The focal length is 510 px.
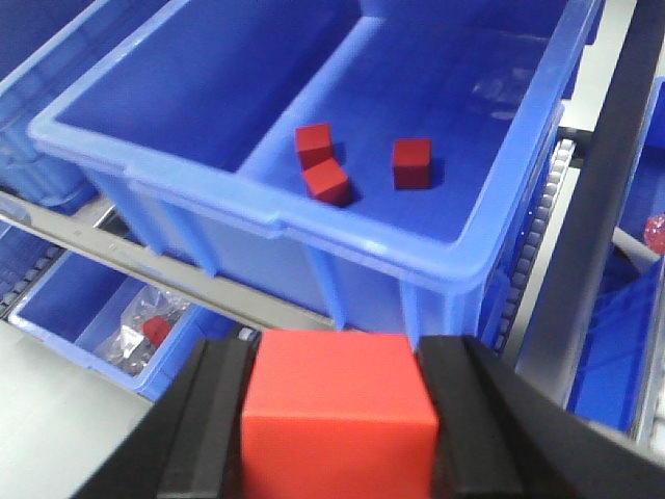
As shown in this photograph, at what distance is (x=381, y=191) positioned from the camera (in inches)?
21.02

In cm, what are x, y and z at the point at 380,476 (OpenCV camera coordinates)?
(0.9, 4.4, 9.2)

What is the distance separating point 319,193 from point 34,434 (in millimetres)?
1180

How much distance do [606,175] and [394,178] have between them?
0.194 metres

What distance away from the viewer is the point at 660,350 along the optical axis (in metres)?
0.483

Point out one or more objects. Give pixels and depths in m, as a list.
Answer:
- divided blue bin [260, 213]: 0.312 m
- red cube [338, 421]: 0.088 m
- dark upright post [592, 208]: 0.454 m

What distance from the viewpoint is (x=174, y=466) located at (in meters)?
0.073

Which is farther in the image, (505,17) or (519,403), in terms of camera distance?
(505,17)

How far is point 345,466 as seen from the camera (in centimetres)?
9.1

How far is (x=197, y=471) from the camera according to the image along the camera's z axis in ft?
0.238

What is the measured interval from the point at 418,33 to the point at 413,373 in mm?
667

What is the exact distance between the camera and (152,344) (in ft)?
3.407

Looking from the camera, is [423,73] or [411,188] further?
[423,73]

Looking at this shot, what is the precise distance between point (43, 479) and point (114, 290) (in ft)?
1.576

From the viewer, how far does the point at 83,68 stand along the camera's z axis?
59.5 cm

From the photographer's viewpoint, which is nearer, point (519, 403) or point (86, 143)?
point (519, 403)

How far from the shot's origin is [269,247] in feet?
1.292

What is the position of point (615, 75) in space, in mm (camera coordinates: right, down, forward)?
(293, -162, 535)
